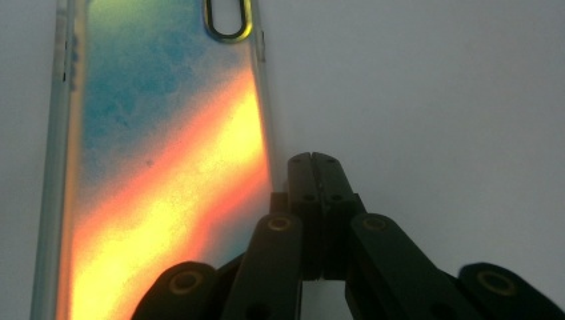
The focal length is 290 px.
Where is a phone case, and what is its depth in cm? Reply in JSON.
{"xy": [157, 190], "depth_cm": 8.9}
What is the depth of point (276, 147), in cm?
10.1
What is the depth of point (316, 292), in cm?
9.0
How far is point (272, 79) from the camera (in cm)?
12.3
